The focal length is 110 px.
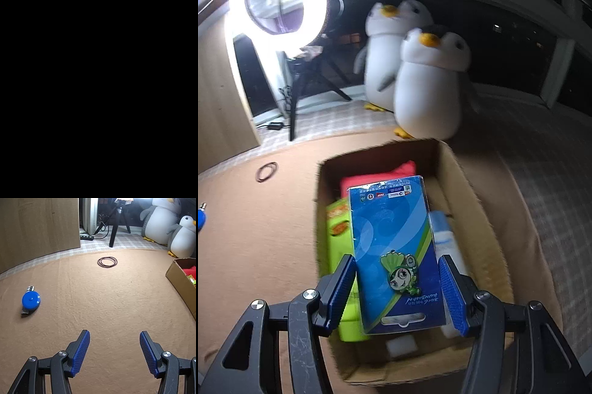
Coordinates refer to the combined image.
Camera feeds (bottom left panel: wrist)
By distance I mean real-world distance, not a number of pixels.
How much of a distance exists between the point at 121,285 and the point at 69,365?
22.7cm

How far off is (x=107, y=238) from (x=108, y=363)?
1.443 ft

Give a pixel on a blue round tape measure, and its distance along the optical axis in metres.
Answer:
(31,299), 0.227 metres

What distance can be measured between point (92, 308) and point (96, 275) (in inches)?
3.86

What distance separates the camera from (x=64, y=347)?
18.6 cm

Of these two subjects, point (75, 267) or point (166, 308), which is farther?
point (75, 267)

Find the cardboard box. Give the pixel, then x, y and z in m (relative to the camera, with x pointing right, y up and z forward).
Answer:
(194, 306), at (0.245, -0.024, 0.199)

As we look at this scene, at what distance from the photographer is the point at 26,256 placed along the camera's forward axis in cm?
33.5

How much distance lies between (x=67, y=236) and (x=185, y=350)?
0.481 metres

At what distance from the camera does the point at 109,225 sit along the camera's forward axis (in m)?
0.457

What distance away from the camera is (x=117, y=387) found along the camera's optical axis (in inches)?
5.54

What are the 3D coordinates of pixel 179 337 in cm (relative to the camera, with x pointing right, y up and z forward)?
(18.1, -9.2, 18.3)

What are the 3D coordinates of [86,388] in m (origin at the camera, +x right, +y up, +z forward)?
(-0.029, -0.161, 0.141)

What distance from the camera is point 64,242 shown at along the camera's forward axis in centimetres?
34.7

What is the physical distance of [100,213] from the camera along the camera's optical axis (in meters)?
0.366

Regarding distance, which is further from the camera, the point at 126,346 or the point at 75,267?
the point at 75,267

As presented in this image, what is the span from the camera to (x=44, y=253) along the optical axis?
353mm

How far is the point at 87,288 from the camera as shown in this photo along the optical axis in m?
0.263

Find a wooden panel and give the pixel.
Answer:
(25,223)

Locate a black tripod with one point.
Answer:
[114, 234]

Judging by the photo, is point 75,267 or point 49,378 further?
point 75,267
